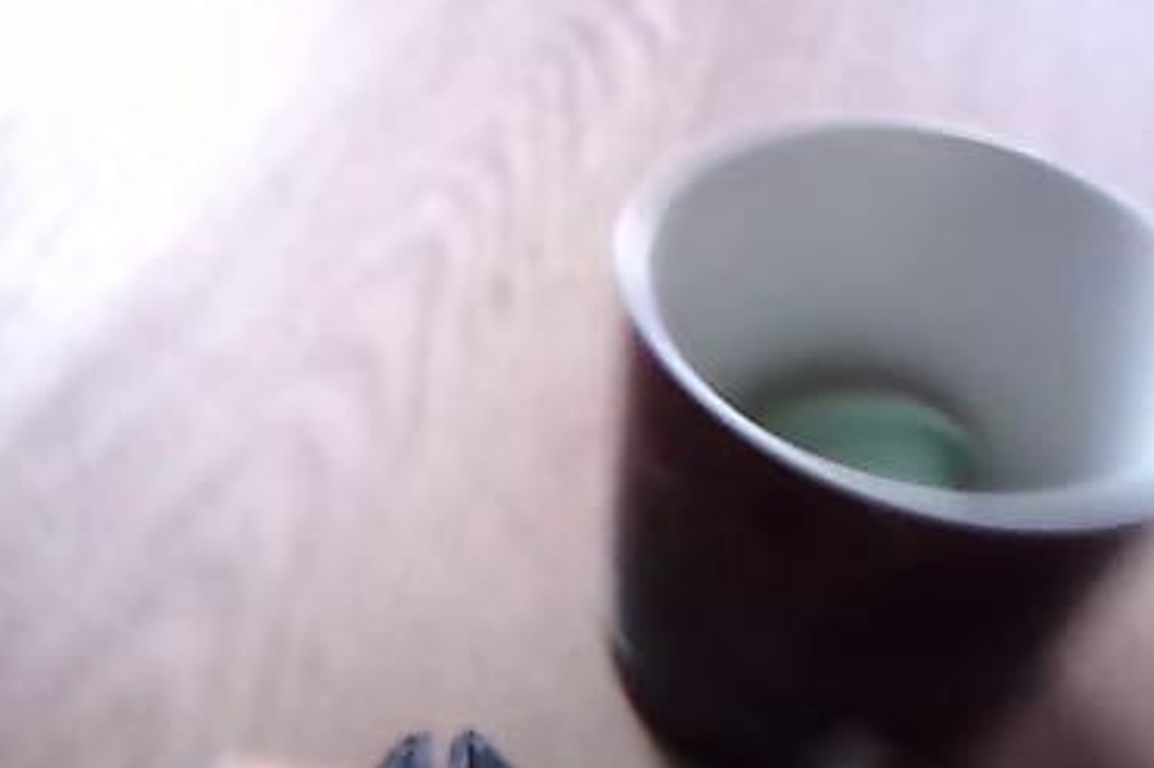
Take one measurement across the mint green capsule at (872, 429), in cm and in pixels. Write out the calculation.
Actual size ≈ 3.4 cm
Edge pixels: (770, 400), (976, 459)
Size in the image = √((976 − 770)² + (459 − 400)²) = 214 px
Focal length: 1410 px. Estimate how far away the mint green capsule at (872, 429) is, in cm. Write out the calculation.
Distance = focal length × actual size / size in the image = 1410 × 3.4 / 214 = 22.4 cm
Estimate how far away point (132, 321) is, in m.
0.298
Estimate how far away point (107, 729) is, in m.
0.231
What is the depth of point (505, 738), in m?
0.232
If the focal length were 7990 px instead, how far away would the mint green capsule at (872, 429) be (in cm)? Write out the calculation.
Distance = focal length × actual size / size in the image = 7990 × 3.4 / 214 = 126.9 cm
